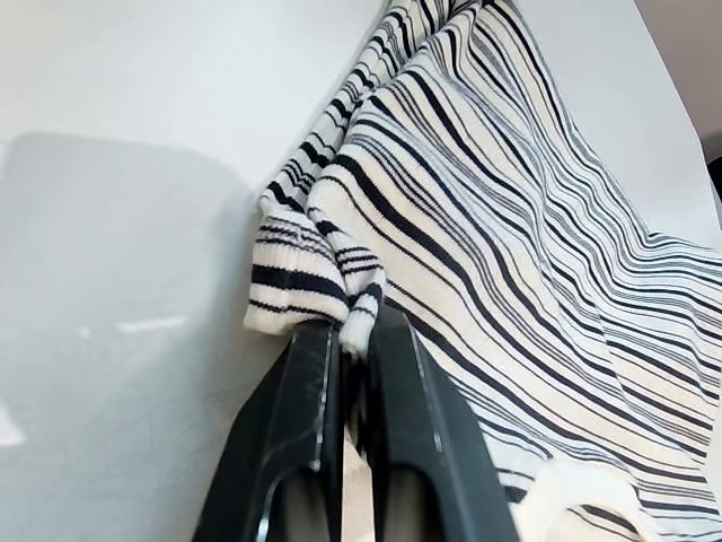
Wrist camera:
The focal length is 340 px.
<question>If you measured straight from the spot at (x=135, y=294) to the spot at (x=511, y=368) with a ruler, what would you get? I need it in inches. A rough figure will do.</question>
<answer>approx 5 inches</answer>
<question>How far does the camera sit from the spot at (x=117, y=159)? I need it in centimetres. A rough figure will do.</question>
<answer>9 centimetres, roughly.</answer>
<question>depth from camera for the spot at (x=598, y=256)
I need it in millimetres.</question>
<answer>It's about 239 millimetres away.</answer>
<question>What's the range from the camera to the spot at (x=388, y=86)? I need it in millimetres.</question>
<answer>137 millimetres from the camera.</answer>
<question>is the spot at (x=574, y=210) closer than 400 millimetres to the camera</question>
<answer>Yes.</answer>
